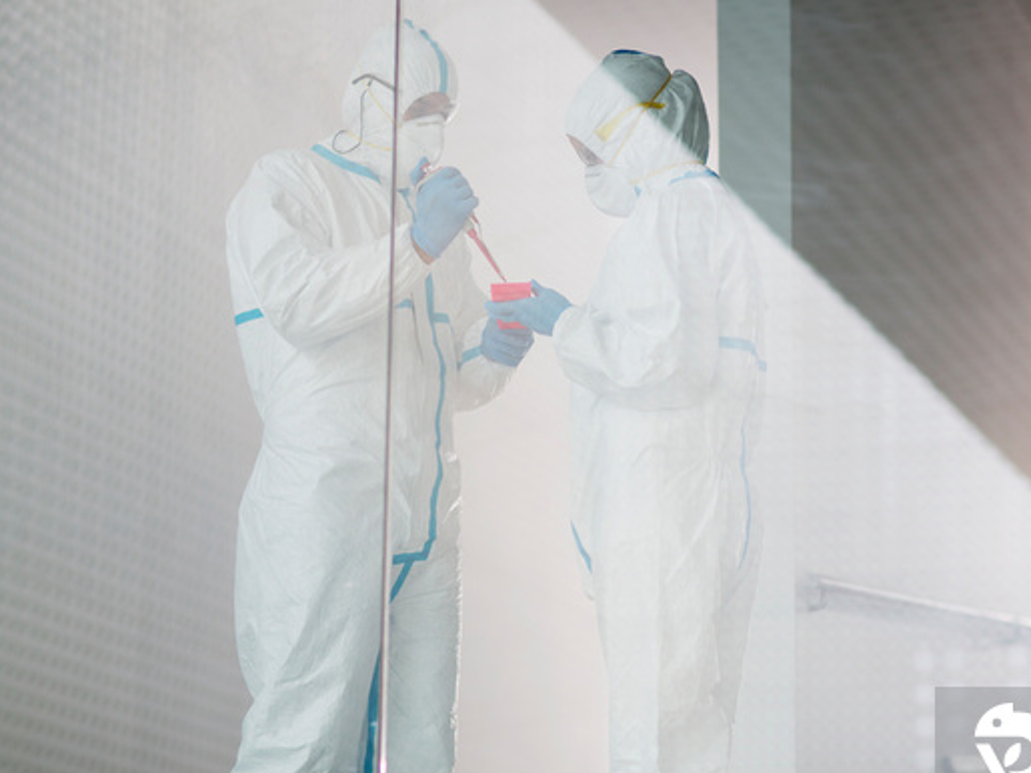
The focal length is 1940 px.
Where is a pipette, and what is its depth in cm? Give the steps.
Position in the image: (471, 227)
Opposite edges: (423, 165), (505, 281)
Apparent size = √((505 − 423)² + (281 − 165)²) = 142 px
Physical size ≈ 25.1 cm
Distance = focal length × physical size ÷ apparent size = 1940 × 25.1 ÷ 142 = 342.9 cm
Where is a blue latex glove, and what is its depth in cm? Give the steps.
Position in the image: (441, 211)
Opposite edges: (427, 253), (457, 171)
Apparent size = √((457 − 427)² + (253 − 171)²) = 87 px
Physical size ≈ 15.4 cm
Distance = focal length × physical size ÷ apparent size = 1940 × 15.4 ÷ 87 = 343.4 cm
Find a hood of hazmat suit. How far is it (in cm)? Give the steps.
Position in the image: (381, 103)
Opposite edges: (381, 179), (417, 27)
Apparent size = √((417 − 381)² + (179 − 27)²) = 156 px
Physical size ≈ 28.9 cm
Distance = focal length × physical size ÷ apparent size = 1940 × 28.9 ÷ 156 = 359.4 cm
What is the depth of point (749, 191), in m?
3.255
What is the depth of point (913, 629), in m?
3.134
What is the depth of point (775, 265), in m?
3.233
